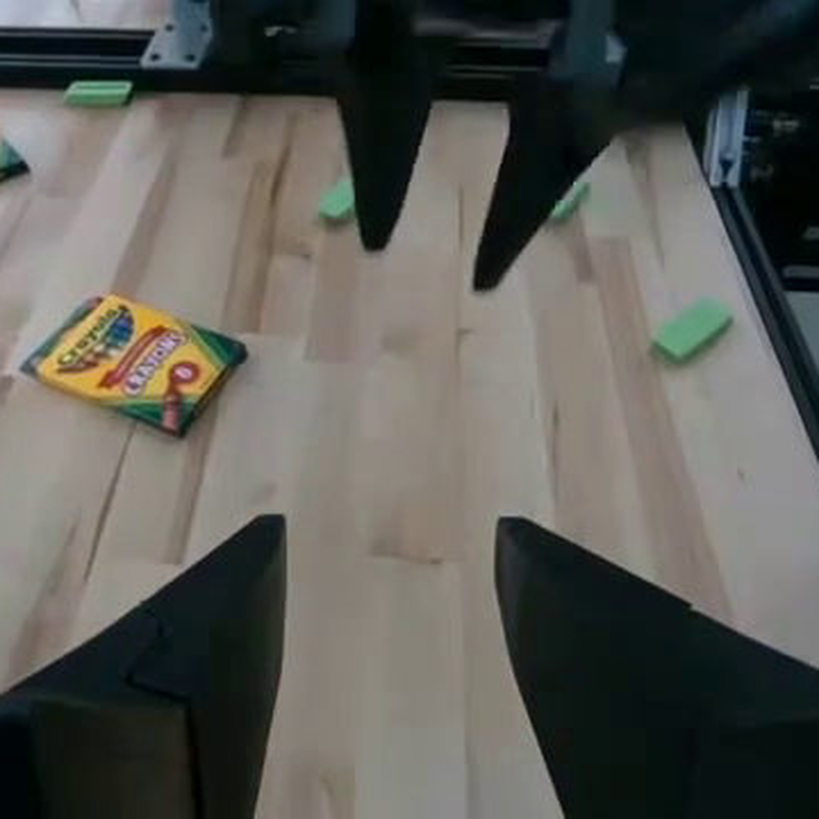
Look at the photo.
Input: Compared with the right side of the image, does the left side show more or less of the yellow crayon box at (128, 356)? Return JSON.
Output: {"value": "more"}
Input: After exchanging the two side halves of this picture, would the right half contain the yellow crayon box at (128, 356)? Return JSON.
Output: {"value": "yes"}
